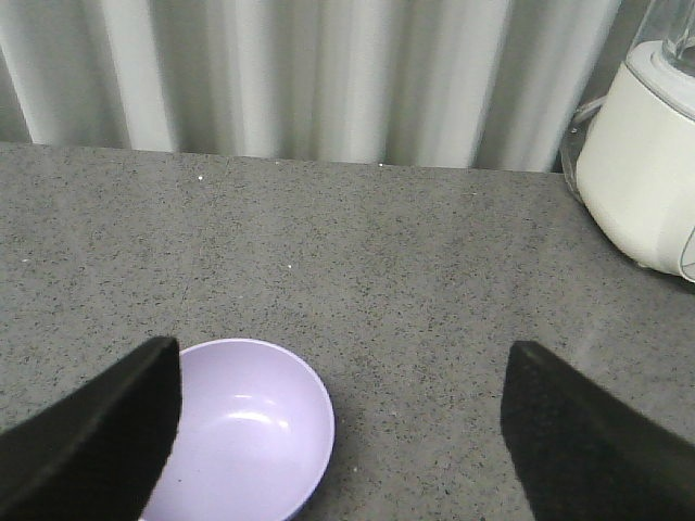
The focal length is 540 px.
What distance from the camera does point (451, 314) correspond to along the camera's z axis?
0.498 metres

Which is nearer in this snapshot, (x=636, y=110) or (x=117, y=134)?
(x=636, y=110)

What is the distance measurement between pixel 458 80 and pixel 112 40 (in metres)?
0.396

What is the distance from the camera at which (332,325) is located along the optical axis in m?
0.478

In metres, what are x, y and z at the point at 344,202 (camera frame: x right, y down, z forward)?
(-0.001, -0.047, 0.620)

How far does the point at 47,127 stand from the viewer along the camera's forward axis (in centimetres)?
66.3

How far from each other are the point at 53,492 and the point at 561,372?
0.278 ft

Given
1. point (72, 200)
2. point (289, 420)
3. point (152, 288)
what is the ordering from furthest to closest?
point (72, 200), point (152, 288), point (289, 420)

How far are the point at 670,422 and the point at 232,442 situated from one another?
337 millimetres

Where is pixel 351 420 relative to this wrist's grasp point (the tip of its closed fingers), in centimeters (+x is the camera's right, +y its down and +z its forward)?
(0.4, 10.4, 28.7)

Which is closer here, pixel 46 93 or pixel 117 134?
pixel 46 93

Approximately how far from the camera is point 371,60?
0.602m

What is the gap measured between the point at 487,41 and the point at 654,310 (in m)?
0.327

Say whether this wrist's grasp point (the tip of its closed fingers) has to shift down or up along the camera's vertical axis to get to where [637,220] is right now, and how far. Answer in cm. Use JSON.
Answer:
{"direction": "up", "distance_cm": 5.1}

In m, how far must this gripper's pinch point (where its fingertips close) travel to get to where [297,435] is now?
0.272

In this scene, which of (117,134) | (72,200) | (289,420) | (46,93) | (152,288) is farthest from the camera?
(117,134)

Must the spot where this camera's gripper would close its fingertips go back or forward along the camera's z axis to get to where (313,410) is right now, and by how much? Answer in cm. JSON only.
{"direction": "forward", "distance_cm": 24.2}

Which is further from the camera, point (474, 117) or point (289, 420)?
point (474, 117)

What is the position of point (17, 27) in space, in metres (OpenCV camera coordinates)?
(-0.353, -0.233, 0.584)

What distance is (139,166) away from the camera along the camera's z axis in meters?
0.645

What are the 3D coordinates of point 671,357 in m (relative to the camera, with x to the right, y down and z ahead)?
(0.285, 0.100, 0.474)

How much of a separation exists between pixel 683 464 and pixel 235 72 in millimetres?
621

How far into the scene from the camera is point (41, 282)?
1.630 feet

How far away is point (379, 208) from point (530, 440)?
512 mm

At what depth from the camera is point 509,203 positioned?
637 millimetres

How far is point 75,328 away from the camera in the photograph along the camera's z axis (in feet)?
1.507

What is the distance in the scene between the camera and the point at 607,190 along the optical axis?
0.558 meters
